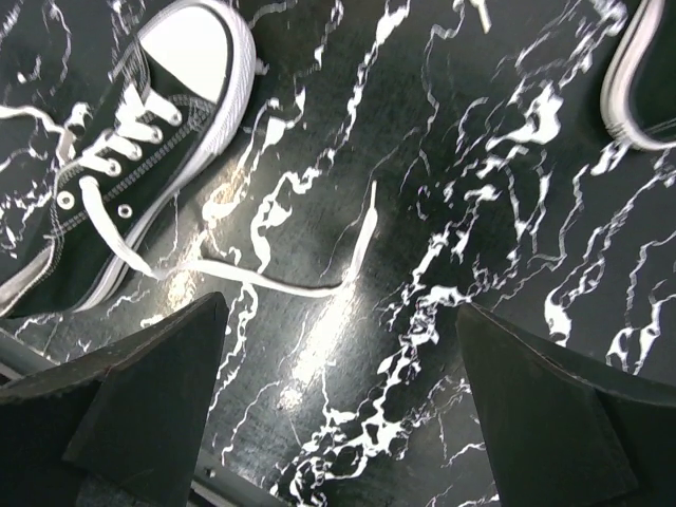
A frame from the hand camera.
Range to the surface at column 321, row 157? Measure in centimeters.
roughly 30.2 cm
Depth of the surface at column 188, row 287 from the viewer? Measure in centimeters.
roughly 32.2 cm
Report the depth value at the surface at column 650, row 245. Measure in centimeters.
roughly 28.2 cm
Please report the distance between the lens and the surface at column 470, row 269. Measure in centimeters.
roughly 29.7 cm
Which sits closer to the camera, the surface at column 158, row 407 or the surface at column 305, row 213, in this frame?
the surface at column 158, row 407
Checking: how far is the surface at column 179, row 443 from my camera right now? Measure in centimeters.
roughly 11.0 cm
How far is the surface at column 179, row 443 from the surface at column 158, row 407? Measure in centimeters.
roughly 1.8 cm
